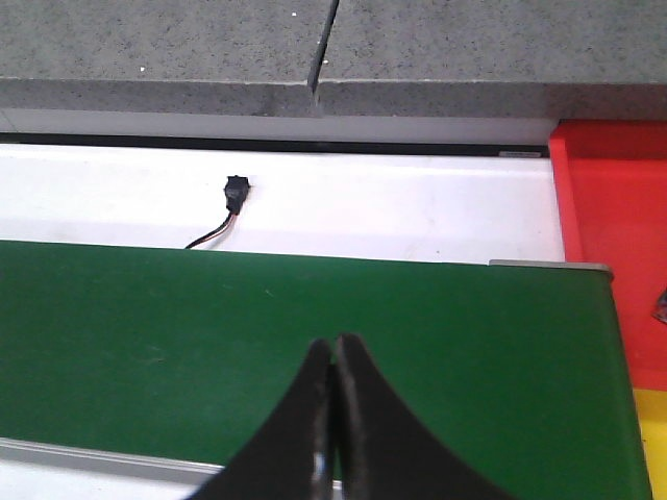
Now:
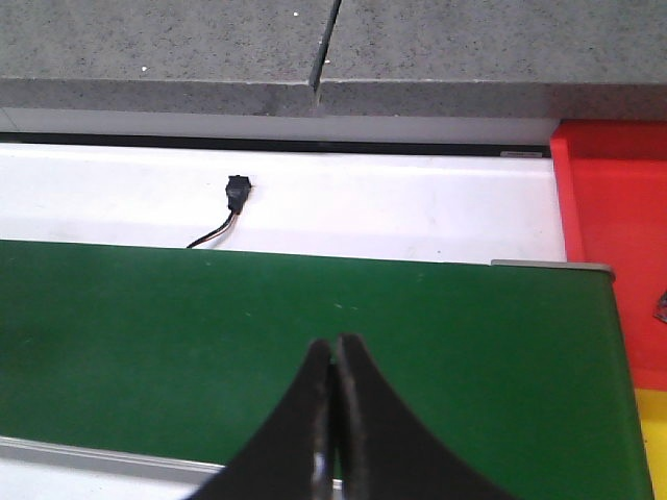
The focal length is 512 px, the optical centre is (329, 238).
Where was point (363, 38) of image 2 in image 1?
[361, 38]
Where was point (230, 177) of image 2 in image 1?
[229, 177]
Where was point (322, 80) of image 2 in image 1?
[320, 81]
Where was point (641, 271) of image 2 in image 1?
[640, 271]
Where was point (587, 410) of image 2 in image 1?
[585, 410]
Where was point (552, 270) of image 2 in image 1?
[551, 270]
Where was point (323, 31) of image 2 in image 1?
[321, 32]
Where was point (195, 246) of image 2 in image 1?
[193, 246]
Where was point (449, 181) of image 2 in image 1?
[448, 181]
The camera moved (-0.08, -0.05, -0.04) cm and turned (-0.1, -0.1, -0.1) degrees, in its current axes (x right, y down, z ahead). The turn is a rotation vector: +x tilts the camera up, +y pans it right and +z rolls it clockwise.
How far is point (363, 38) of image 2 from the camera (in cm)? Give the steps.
Match in image 1: (361, 38)
Lens distortion: small
Without the rotation = (361, 38) rotated by (0.1, 0.1, 0.1) degrees = (362, 37)
Disparity in x = 362 - 363 = -1 px, too small to triangulate
Estimated depth ≈ 49.1 cm
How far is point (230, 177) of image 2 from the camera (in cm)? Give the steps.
Match in image 1: (229, 177)
Lens distortion: small
Without the rotation = (229, 177) rotated by (0.1, 0.1, 0.1) degrees = (230, 176)
Disparity in y = 176 - 177 = -1 px, too small to triangulate
Estimated depth ≈ 51.4 cm
